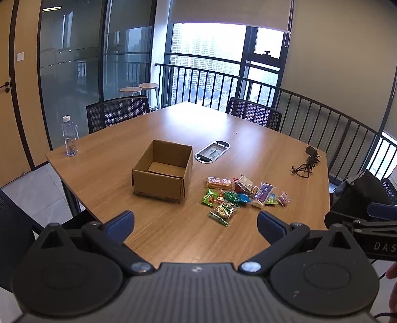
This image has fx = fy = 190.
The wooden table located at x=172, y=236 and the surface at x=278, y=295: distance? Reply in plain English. The distance is about 46cm.
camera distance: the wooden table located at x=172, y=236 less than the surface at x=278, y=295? no
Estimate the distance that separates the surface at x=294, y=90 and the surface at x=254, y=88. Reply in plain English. I get 48cm.
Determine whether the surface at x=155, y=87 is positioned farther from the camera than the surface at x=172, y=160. yes
